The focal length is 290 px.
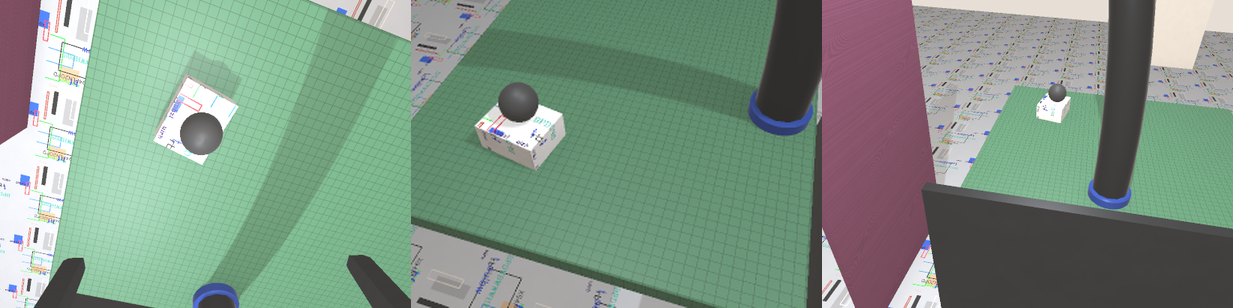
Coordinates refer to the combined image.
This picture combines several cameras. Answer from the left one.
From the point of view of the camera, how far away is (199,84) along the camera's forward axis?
1.170 ft

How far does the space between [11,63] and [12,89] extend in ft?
0.30

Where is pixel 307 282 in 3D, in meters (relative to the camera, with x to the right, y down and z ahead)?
(0.199, 0.253, 0.570)

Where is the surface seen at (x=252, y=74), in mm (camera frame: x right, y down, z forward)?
(64, -110, 402)

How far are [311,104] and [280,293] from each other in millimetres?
382

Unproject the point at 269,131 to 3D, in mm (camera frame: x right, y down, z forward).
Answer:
(94, -32, 438)

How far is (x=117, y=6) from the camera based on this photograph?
0.35m

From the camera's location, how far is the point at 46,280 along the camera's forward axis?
138.8 cm

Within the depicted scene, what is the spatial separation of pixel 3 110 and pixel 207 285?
0.82 metres

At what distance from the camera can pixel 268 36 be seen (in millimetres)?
385

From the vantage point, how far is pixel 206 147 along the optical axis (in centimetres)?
33.5

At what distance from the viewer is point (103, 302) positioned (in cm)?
65.1

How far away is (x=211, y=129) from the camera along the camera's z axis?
33.0 centimetres

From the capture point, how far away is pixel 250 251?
52.6cm

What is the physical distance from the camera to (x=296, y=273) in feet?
1.83

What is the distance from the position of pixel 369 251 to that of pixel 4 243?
147.0 cm
